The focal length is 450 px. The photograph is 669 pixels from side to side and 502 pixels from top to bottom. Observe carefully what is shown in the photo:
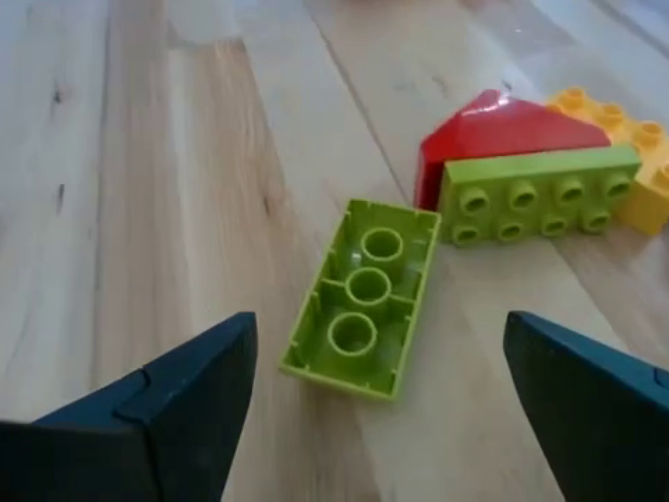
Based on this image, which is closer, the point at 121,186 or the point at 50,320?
the point at 50,320

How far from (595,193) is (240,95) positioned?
17.0 cm

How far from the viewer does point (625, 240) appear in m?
0.164

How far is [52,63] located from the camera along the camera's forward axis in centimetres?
26.1

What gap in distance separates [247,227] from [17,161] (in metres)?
0.120

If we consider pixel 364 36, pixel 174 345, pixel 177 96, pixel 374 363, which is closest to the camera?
pixel 374 363

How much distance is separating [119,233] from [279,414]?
10.0cm

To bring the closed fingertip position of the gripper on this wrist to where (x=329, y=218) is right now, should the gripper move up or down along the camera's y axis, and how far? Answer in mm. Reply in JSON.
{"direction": "up", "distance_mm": 33}

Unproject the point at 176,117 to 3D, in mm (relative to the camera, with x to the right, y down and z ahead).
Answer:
(-77, -65, 224)

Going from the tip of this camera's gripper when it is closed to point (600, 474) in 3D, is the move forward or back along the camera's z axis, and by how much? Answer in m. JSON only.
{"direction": "back", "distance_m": 0.036}

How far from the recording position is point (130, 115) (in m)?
0.226

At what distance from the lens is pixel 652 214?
15.8 cm

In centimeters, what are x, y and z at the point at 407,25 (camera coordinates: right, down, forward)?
(4.3, -13.3, 26.6)

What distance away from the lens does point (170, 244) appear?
6.89 inches

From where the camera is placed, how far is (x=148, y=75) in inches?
9.74

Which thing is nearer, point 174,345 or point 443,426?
point 443,426

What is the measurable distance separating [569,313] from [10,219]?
0.716 feet

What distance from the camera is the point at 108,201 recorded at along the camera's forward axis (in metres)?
0.191

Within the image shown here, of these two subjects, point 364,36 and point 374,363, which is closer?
point 374,363

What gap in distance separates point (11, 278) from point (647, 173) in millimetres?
235

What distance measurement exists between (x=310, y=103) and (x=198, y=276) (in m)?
0.108

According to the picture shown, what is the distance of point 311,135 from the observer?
210 millimetres

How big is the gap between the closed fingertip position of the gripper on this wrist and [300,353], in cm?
2.7

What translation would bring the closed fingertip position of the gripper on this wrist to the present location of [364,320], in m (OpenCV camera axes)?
(-0.005, -0.001, 0.016)

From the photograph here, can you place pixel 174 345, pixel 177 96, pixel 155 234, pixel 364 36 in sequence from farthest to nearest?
pixel 364 36 > pixel 177 96 > pixel 155 234 > pixel 174 345

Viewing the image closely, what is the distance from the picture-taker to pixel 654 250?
0.527 feet

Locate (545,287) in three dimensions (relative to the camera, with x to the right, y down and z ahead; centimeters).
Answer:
(7.3, 1.3, 15.4)
